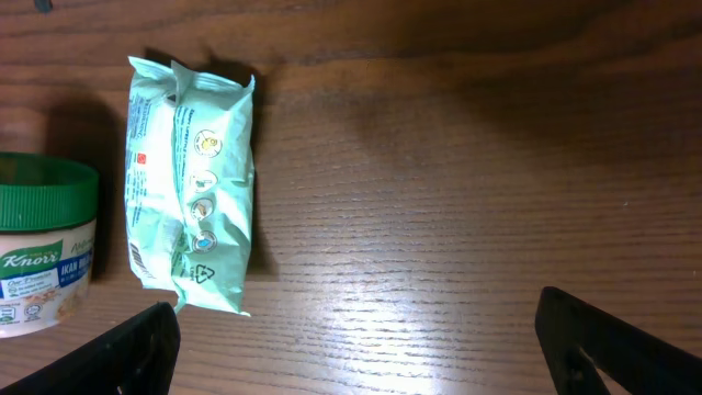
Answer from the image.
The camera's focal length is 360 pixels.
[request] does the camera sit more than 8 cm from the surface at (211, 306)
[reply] Yes.
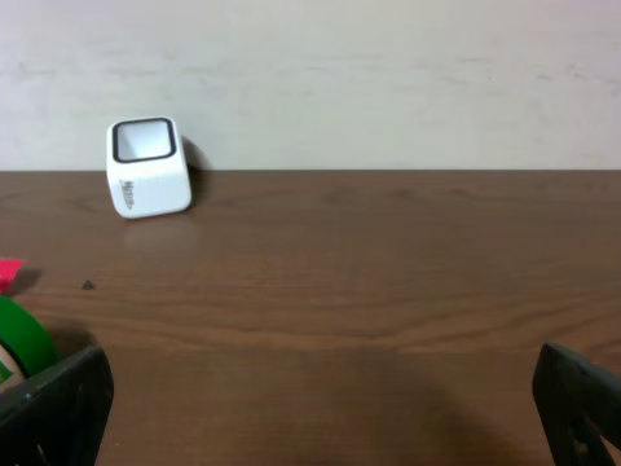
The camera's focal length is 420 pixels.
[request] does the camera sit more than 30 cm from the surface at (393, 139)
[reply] Yes.
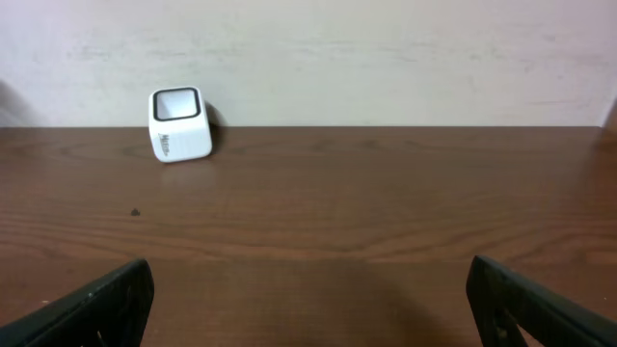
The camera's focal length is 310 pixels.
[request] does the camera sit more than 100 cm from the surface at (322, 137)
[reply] No.
